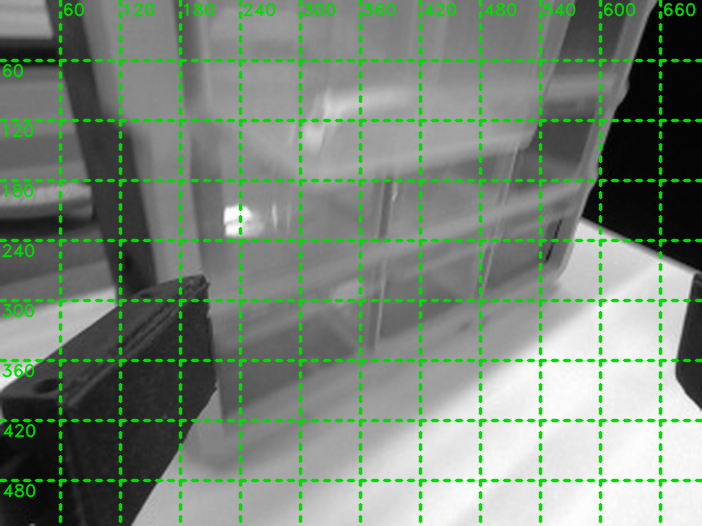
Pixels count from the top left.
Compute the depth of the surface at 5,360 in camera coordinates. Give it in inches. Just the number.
15.5

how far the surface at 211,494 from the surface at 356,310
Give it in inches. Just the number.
5.5

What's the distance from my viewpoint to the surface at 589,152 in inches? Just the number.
16.6

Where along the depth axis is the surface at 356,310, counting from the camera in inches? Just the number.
12.9

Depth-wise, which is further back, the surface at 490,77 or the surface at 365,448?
surface at 365,448

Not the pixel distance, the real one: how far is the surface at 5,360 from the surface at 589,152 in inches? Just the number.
20.5

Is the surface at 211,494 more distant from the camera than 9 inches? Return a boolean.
true

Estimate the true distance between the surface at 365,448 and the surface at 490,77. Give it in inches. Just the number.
9.5

